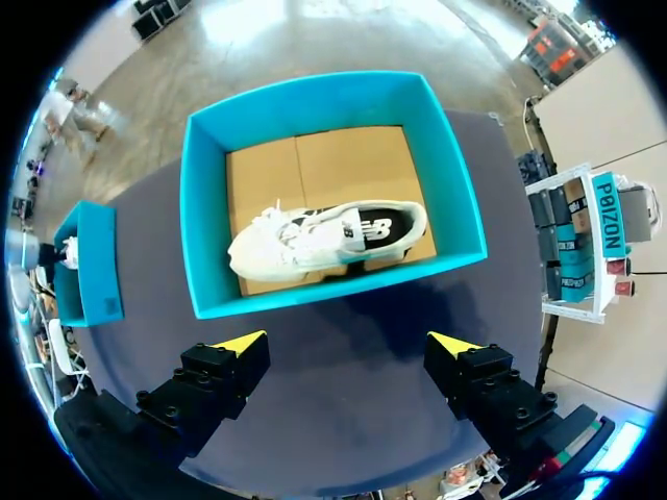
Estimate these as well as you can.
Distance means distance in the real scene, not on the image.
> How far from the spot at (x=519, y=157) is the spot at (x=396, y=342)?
They're about 151.2cm apart.
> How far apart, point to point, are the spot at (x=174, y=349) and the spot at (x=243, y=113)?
I get 48.8cm.
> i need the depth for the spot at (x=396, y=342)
About 36.9cm from the camera.
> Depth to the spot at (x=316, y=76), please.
23.1cm from the camera.
